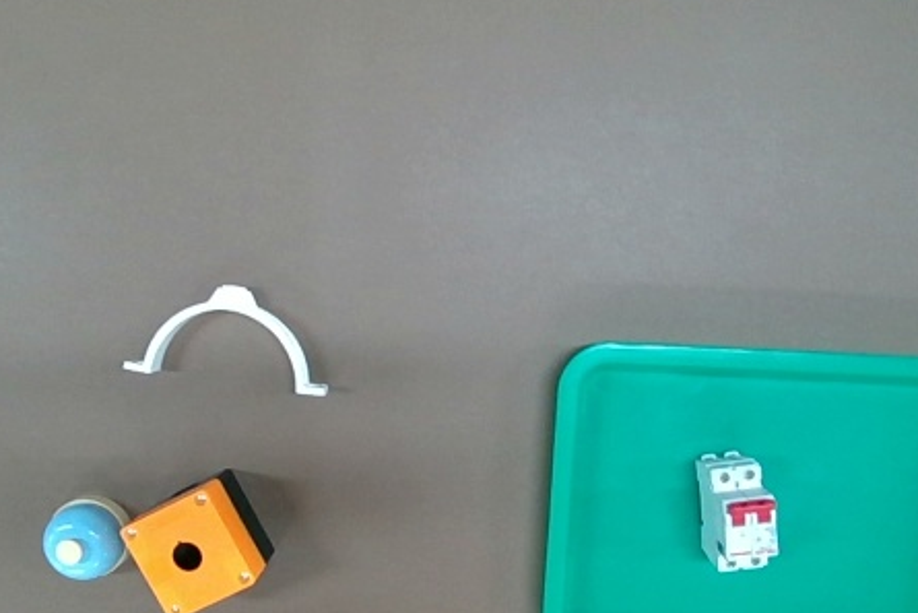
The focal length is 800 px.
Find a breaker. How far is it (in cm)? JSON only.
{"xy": [737, 510], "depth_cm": 54.2}
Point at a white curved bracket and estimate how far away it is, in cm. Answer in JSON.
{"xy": [234, 296], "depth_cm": 58.7}
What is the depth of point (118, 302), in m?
0.60
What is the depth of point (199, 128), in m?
0.58
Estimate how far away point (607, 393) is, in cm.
60.0
